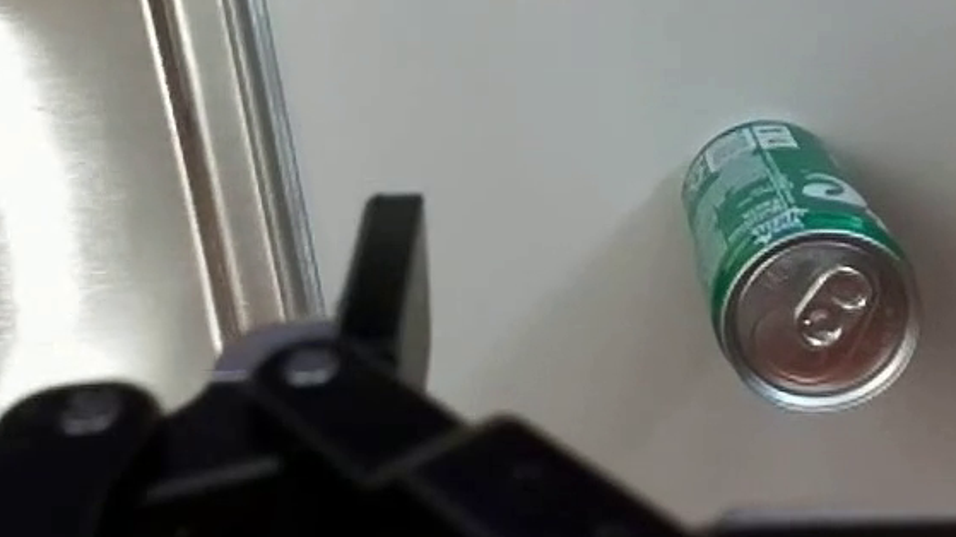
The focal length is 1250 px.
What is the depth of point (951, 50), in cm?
41.9
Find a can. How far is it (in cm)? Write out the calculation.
Position in the image: (801, 257)
Endpoints: (705, 290), (892, 238)
Span in the image = √((892 - 705)² + (290 - 238)²) = 194 px
Physical span ≈ 5.3 cm
Distance from the camera = focal length · physical span / span in the image = 1250 · 5.3 / 194 = 34.1 cm
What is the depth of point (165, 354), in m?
0.458
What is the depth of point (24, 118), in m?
0.435
